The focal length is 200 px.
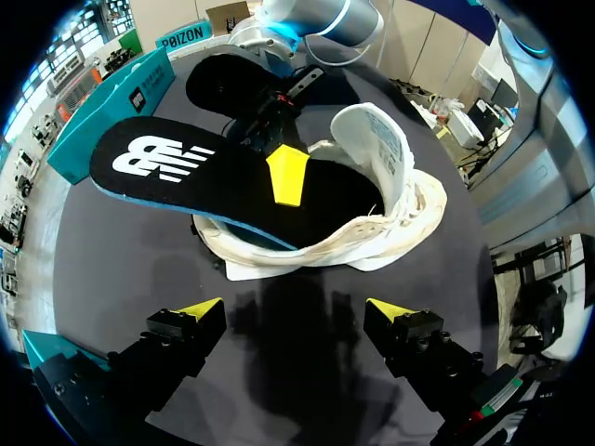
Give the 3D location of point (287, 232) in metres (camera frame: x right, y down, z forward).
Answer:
(-0.005, 0.004, 0.128)

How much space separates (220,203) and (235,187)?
1.5 cm

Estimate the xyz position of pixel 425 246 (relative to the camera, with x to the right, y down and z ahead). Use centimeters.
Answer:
(17.7, 2.6, 22.6)

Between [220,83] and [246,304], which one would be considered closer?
[220,83]

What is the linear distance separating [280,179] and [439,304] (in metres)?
0.253

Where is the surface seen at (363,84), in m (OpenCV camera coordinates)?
(0.170, -0.359, 0.374)

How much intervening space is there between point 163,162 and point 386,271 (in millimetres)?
240

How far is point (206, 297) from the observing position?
0.201 m

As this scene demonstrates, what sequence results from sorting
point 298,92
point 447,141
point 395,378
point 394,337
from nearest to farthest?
point 394,337 < point 298,92 < point 395,378 < point 447,141

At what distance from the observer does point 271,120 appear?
146 millimetres

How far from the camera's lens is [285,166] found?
0.128 metres

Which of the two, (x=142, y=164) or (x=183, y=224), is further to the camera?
(x=183, y=224)

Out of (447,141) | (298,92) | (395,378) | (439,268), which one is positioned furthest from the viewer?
(447,141)

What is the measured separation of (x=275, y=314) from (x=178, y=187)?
164 millimetres

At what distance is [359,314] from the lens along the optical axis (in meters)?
0.198

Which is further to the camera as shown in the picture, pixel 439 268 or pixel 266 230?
pixel 439 268

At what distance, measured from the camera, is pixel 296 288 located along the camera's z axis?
208 mm

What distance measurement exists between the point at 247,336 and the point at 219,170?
173 mm

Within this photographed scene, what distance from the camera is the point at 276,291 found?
8.13 inches

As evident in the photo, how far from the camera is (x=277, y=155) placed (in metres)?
0.128

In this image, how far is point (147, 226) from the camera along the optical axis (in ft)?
0.754

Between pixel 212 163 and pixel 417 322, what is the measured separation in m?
0.135

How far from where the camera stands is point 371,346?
0.602ft
